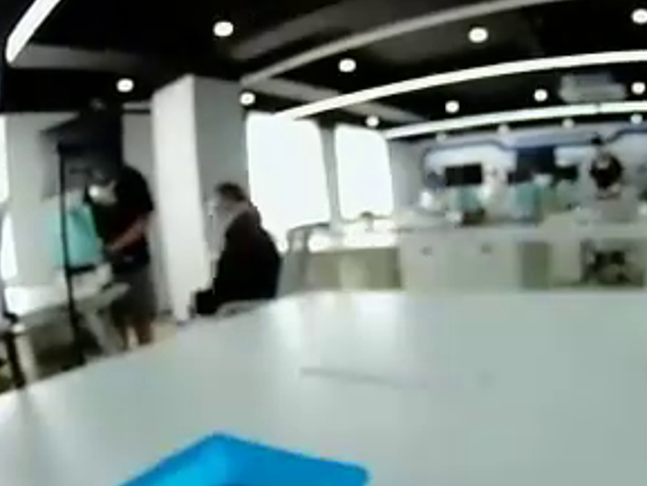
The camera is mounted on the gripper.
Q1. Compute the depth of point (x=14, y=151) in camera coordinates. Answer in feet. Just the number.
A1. 11.6

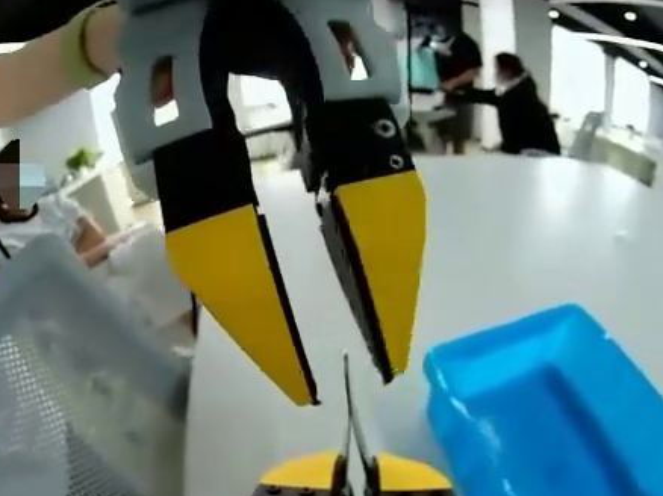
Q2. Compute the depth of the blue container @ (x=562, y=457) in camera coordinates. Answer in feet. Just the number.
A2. 0.4

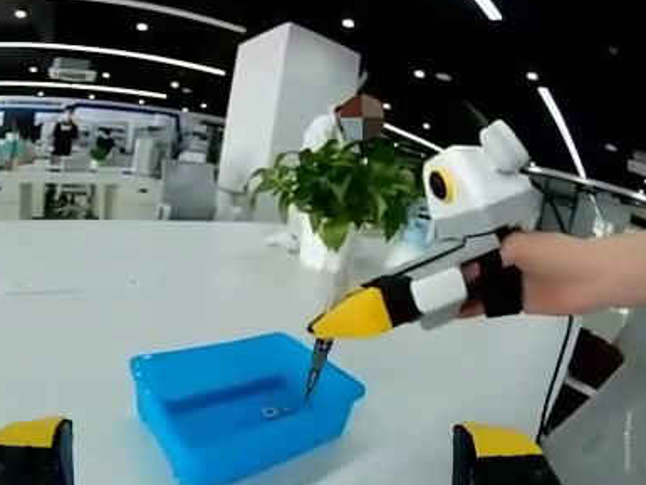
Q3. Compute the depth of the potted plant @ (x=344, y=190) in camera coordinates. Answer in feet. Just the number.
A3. 2.4

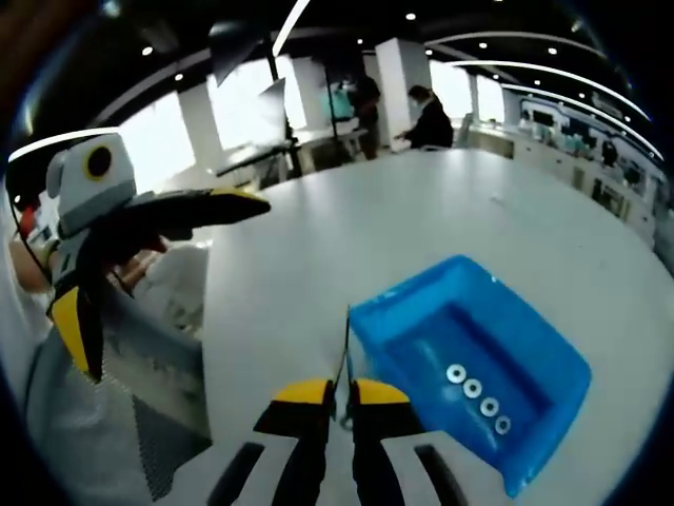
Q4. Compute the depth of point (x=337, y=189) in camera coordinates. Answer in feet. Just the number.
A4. 1.7

